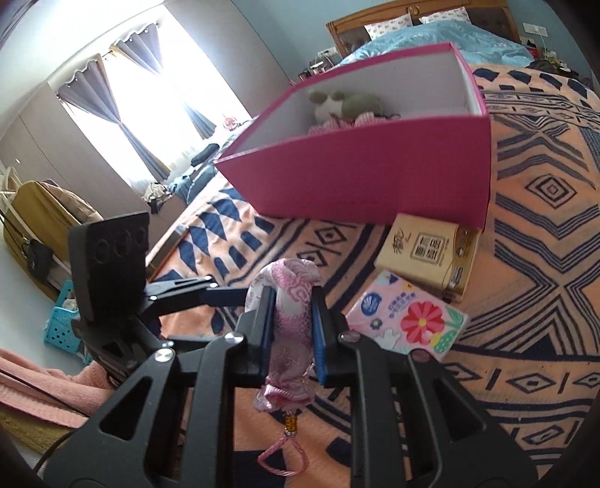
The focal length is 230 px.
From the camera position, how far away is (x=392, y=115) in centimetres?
31.5

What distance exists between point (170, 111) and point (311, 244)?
254.5cm

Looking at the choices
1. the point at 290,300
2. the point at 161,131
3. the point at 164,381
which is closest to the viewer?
the point at 164,381

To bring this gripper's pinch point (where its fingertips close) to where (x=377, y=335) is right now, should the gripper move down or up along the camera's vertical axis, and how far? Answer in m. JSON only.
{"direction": "down", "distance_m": 0.025}

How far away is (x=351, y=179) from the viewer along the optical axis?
18.0 cm

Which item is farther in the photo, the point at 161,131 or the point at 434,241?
the point at 161,131

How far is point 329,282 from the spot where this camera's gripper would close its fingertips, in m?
0.083

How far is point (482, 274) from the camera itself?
0.125 m

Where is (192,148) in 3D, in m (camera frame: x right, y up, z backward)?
(-1.097, 0.967, -2.277)

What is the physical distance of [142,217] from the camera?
0.179 meters

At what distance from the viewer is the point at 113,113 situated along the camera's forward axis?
154.1cm

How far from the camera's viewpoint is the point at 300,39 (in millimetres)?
1881

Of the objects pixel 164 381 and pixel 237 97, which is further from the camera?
pixel 237 97

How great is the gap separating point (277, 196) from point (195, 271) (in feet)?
0.601

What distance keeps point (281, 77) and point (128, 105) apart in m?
1.855

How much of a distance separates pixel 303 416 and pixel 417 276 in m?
0.131

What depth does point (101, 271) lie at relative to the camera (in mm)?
126

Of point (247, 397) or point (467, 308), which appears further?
point (247, 397)

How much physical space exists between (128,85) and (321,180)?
265.6 centimetres

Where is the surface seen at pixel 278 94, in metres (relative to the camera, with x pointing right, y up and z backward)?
(-0.151, 1.726, -2.453)

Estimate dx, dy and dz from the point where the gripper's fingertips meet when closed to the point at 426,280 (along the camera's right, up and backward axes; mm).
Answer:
(90, 6, -4)

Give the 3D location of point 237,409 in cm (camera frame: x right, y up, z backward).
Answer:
(-4.7, -15.2, -15.6)

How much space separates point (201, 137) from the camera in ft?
7.542

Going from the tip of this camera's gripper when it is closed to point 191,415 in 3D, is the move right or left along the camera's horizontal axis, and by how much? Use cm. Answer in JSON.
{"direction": "left", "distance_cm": 2.7}

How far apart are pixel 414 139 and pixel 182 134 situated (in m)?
2.617

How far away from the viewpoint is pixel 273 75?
2334 mm

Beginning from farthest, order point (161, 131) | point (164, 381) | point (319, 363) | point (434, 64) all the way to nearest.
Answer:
point (161, 131) → point (434, 64) → point (319, 363) → point (164, 381)
